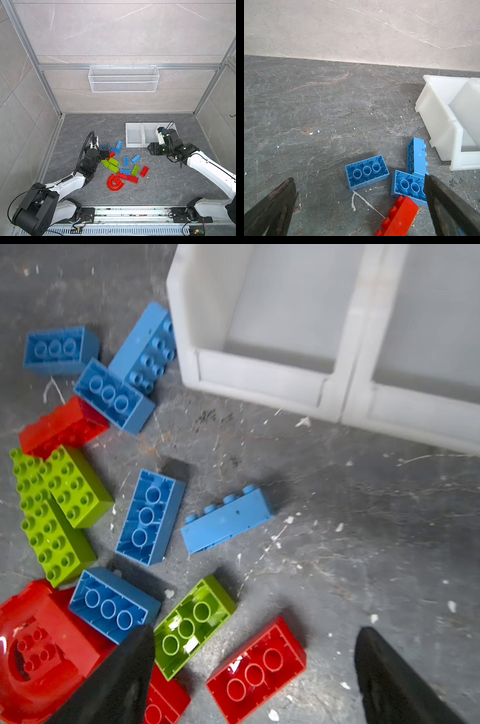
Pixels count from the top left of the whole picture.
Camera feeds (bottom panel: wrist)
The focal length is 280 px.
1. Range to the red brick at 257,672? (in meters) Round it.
0.19 m
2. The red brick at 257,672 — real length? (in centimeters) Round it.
7 cm
